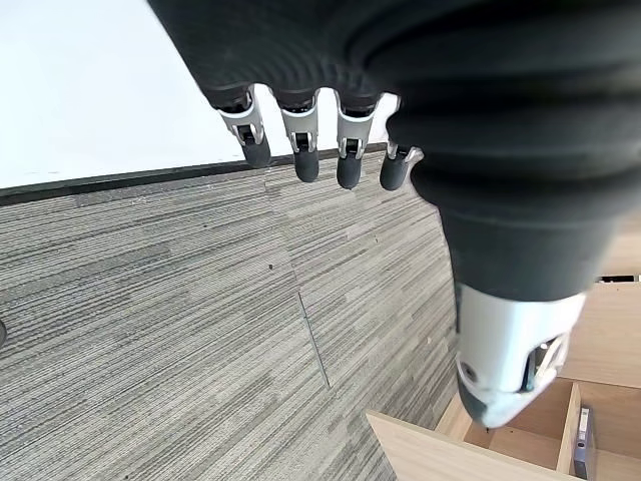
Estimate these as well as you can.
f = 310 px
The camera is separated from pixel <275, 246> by 806 mm.
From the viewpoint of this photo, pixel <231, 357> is 691 mm away.
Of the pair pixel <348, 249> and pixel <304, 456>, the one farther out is pixel <348, 249>.
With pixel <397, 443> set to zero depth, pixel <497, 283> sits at -817 mm.
